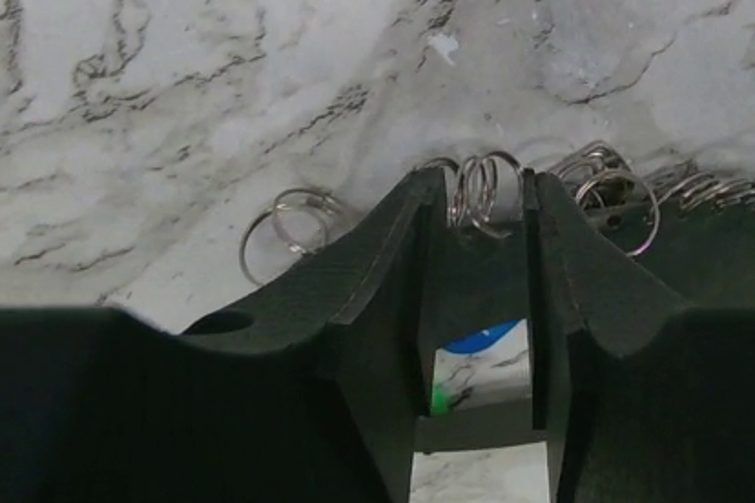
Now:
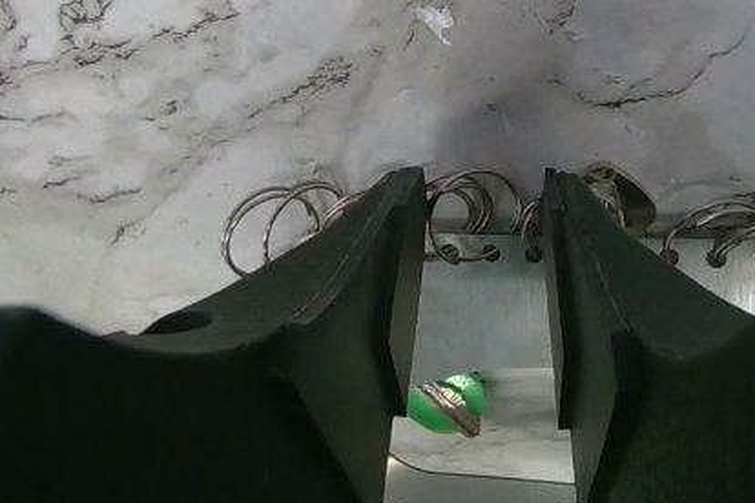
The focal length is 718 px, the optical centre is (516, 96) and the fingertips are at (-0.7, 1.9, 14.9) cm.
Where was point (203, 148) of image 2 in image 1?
[211, 192]
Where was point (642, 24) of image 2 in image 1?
[603, 34]
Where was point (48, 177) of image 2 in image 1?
[23, 251]
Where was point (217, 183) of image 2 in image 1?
[222, 226]
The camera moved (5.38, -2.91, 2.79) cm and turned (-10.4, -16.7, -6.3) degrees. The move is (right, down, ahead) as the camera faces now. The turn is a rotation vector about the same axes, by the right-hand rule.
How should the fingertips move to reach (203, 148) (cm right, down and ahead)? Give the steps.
Same point in image 1: (211, 192)
Lens distortion: small
Without the rotation = (211, 192) rotated by (10.4, 16.7, 6.3) degrees = (436, 38)
Disparity in x = 436 - 203 = 233 px
Pixels from centre = 436 - 516 = -80 px
Depth = (focal length × move right - pixels from centre × move ahead) / disparity = (718 × 5.38 - (-80) × 2.79) / 233 = (3862.84 - (-223.2)) / 233 = 4086.04 / 233 = 17.5 cm
Right of the camera = (x - centre x) × depth / focal length = (203 - 516) × 17.5 / 718 = -7.6 cm
Down from the camera = (y - centre y) × depth / focal length = (148 - 96) × 17.5 / 718 = 1.3 cm
Offset = (right, down, depth) - fingertips = (-7.6, 1.3, 17.5) - (-0.7, 1.9, 14.9) = (-6.9, -0.6, 2.6) cm
Is that point where the fingertips would close? no
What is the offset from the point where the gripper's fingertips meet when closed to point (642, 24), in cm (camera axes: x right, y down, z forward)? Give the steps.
Same point in image 1: (603, 34)
Lens distortion: small
Without the rotation = (603, 34) rotated by (10.4, 16.7, 6.3) degrees = (852, -89)
Disparity in x = 852 - 642 = 210 px
Pixels from centre = 852 - 516 = 336 px
Depth = (focal length × move right - pixels from centre × move ahead) / disparity = (718 × 5.38 - 336 × 2.79) / 210 = (3862.84 - 937.44) / 210 = 2925.4 / 210 = 13.9 cm
Right of the camera = (x - centre x) × depth / focal length = (642 - 516) × 13.9 / 718 = 2.4 cm
Down from the camera = (y - centre y) × depth / focal length = (24 - 96) × 13.9 / 718 = -1.4 cm
Offset = (right, down, depth) - fingertips = (2.4, -1.4, 13.9) - (-0.7, 1.9, 14.9) = (3.1, -3.3, -1.0) cm
Is that point where the fingertips would close? no
